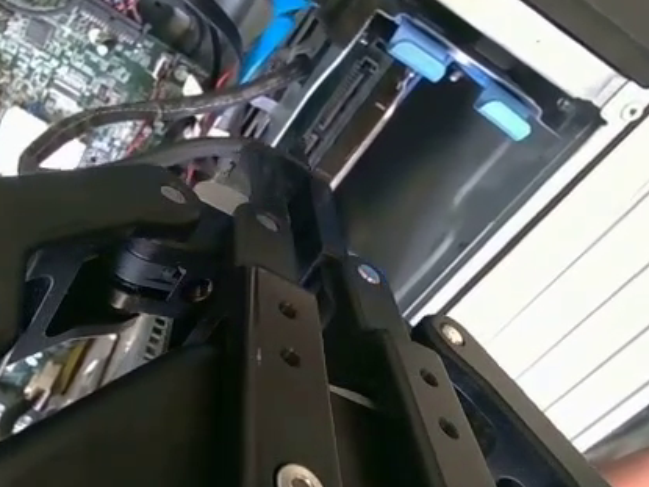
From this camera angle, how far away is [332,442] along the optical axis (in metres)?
0.08

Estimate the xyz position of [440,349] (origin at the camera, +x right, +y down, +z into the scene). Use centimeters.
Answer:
(2.1, 1.9, 11.7)

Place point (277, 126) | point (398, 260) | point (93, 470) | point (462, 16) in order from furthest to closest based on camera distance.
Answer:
point (398, 260) → point (277, 126) → point (462, 16) → point (93, 470)

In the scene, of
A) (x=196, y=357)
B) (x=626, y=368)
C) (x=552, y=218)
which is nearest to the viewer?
(x=196, y=357)

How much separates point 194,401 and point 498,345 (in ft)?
1.25

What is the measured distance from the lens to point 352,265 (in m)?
0.13

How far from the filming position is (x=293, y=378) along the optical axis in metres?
0.08

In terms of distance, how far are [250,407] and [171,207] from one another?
0.04 meters

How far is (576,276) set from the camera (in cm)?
40.3

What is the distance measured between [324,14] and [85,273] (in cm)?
7.8

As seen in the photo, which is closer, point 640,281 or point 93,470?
point 93,470

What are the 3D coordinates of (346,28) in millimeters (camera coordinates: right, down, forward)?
(5, -48, 136)

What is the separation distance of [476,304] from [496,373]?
306 millimetres

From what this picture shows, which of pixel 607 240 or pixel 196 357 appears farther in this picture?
pixel 607 240

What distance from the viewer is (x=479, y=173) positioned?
224 millimetres

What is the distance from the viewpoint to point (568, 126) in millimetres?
182

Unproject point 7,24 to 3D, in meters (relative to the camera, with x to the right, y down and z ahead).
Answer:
(-0.158, -0.109, 0.287)

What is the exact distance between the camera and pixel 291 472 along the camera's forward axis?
0.07 meters

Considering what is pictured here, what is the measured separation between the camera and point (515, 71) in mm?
176

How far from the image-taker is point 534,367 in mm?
445

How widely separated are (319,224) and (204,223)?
3.3cm

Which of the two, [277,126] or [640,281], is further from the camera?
[640,281]

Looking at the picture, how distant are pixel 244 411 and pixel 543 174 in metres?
0.14
